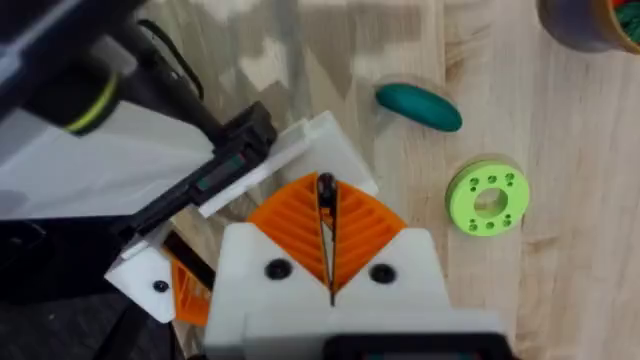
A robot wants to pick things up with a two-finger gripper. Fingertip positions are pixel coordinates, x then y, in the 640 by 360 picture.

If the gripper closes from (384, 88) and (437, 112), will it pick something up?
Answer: No

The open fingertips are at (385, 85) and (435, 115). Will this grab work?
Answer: No

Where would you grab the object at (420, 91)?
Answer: [[406, 127], [430, 78]]

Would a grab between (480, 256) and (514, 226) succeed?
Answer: No

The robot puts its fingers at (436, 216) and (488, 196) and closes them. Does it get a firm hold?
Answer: Yes

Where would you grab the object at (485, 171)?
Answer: [[447, 227], [482, 196]]

